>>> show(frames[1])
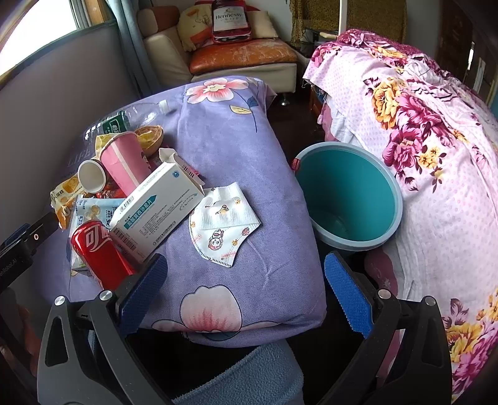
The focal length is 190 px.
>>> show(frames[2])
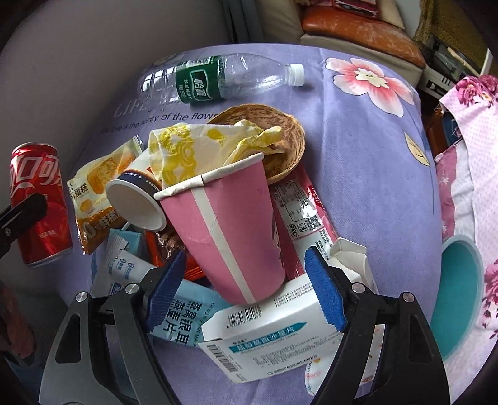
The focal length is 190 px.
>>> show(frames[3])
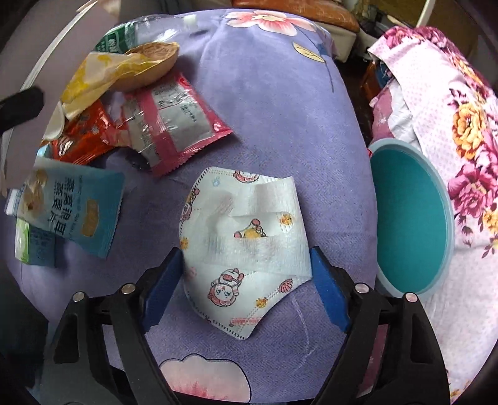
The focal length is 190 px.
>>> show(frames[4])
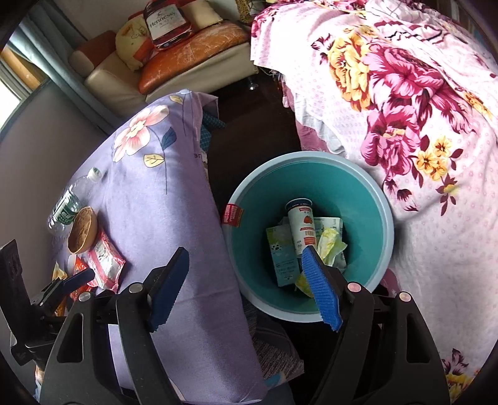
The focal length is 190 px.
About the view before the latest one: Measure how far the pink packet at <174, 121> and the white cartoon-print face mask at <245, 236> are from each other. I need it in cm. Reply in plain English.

The distance separating the pink packet at <174, 121> and the white cartoon-print face mask at <245, 236> is roughly 9.8 centimeters.

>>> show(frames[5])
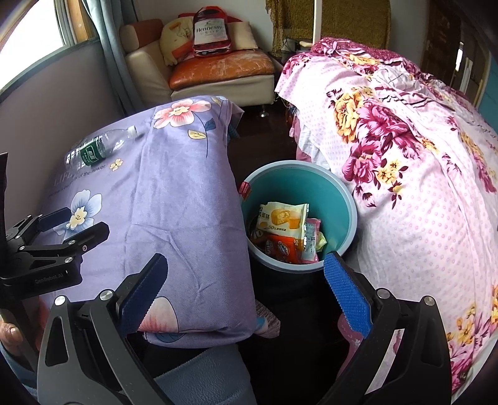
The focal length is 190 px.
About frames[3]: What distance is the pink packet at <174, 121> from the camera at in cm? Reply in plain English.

The camera sees the pink packet at <174, 121> at a depth of 12.9 centimeters.

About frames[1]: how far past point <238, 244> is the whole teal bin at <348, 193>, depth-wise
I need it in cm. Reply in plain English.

The offset in depth of the whole teal bin at <348, 193> relative to point <238, 244> is 22.5 centimeters.

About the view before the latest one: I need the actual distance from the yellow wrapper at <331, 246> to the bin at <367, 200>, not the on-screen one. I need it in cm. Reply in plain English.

Measured point to point, the yellow wrapper at <331, 246> and the bin at <367, 200> are 11.3 centimeters apart.

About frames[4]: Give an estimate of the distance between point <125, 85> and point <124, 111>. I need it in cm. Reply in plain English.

A straight line from point <125, 85> to point <124, 111> would be 15.8 centimeters long.

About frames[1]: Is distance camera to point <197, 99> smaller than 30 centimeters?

No

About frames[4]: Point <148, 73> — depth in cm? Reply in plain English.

The image puts point <148, 73> at a depth of 78.9 centimeters.

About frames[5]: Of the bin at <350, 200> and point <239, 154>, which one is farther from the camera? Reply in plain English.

For point <239, 154> versus the bin at <350, 200>, the deeper object is point <239, 154>.

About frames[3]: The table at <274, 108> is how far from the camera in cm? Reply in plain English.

The depth of the table at <274, 108> is 15.2 centimeters.

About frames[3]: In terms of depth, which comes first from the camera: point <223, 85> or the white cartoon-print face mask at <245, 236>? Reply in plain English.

From the camera's viewpoint, the closer of point <223, 85> and the white cartoon-print face mask at <245, 236> is the white cartoon-print face mask at <245, 236>.

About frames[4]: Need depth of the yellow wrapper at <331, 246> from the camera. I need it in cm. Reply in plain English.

The yellow wrapper at <331, 246> has a depth from the camera of 31.0 centimeters.

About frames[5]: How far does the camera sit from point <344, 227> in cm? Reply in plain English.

The distance from the camera to point <344, 227> is 35.3 centimeters.

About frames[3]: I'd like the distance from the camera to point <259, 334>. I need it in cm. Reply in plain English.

Relative to the camera, point <259, 334> sits at a depth of 10.0 centimeters.

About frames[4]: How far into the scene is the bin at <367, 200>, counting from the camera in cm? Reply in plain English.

Relative to the camera, the bin at <367, 200> sits at a depth of 23.6 centimeters.

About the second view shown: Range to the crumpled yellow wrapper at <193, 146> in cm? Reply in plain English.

The camera sees the crumpled yellow wrapper at <193, 146> at a depth of 10.3 centimeters.

